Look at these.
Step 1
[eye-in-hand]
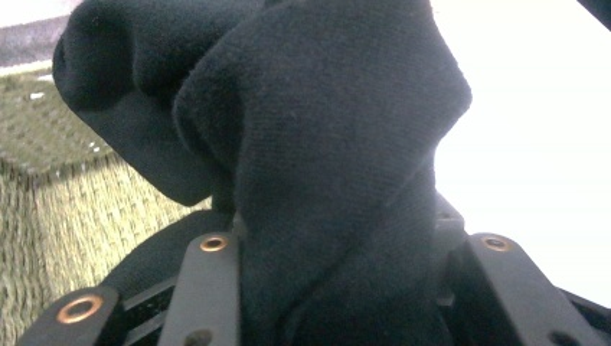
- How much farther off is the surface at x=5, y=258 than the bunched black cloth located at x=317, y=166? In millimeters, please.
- Approximately 161 mm
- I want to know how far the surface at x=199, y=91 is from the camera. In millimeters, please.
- Approximately 63 mm
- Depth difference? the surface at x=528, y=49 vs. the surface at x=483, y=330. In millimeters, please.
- Approximately 424 mm
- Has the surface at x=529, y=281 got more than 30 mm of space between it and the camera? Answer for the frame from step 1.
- Yes
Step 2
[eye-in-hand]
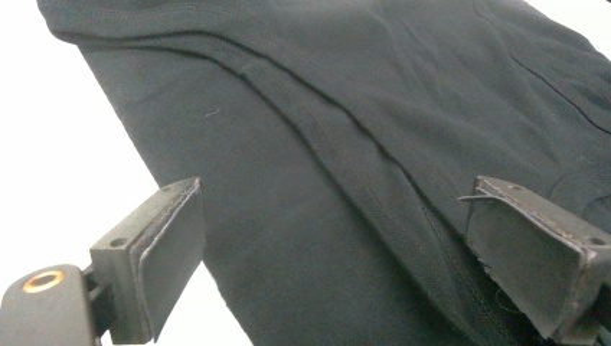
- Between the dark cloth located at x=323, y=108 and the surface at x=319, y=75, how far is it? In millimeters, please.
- Approximately 24 mm
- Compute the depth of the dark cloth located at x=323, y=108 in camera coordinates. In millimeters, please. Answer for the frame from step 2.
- Approximately 169 mm
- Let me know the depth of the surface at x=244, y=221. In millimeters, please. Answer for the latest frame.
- Approximately 126 mm
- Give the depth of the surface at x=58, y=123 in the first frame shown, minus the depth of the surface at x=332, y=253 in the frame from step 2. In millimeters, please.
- 124 mm
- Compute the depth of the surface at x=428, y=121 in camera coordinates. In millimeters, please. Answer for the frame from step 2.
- Approximately 176 mm
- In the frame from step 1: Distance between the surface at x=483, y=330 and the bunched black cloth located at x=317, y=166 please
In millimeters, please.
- Approximately 48 mm
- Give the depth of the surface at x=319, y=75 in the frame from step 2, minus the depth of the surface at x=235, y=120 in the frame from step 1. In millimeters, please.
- 115 mm
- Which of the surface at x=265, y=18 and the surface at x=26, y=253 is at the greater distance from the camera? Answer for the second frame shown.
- The surface at x=265, y=18
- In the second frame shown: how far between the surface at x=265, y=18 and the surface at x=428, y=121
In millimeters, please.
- Approximately 115 mm
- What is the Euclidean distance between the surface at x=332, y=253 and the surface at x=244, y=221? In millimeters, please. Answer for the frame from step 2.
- Approximately 38 mm
